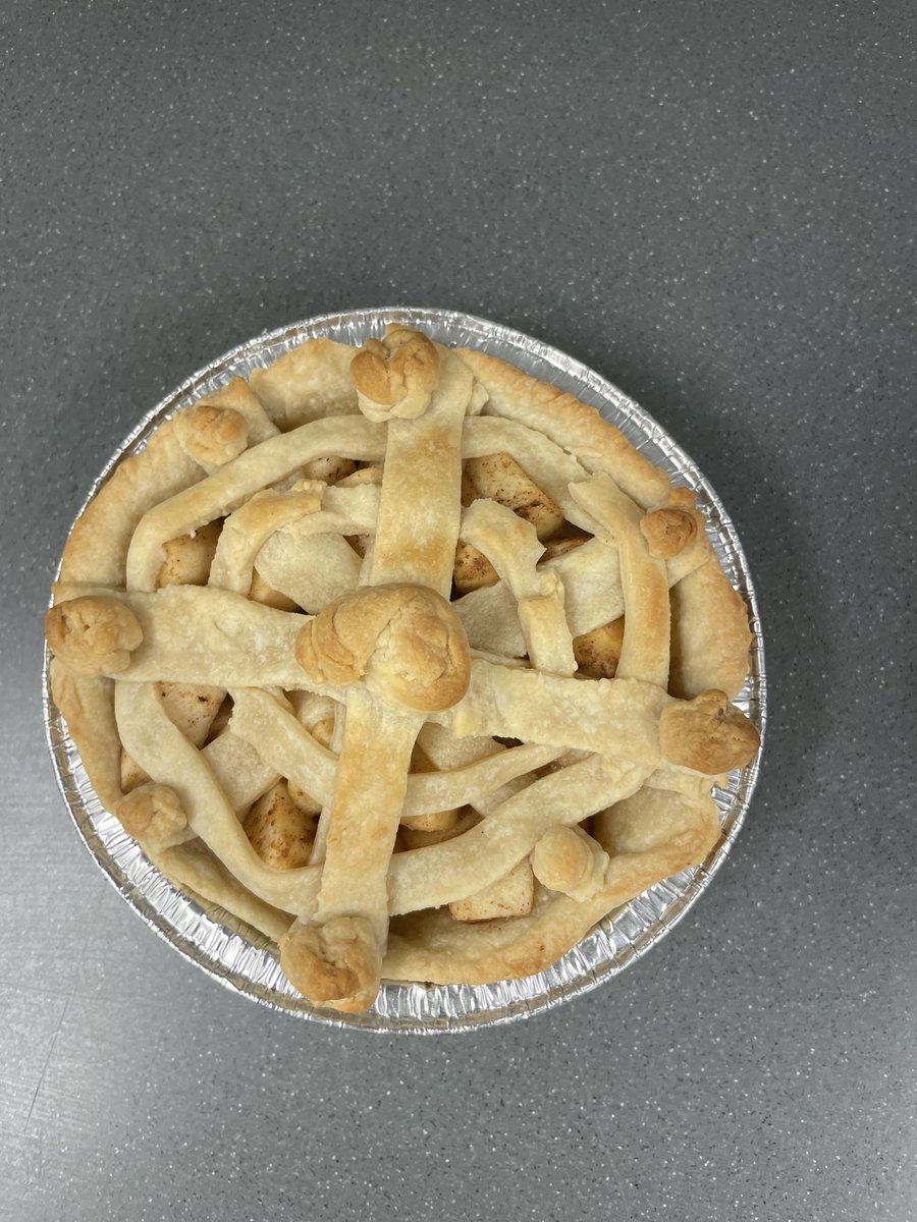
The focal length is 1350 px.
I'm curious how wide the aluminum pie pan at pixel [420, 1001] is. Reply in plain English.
Just about 23.1 centimeters.
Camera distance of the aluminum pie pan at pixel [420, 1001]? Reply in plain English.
It's 43.5 centimeters away.
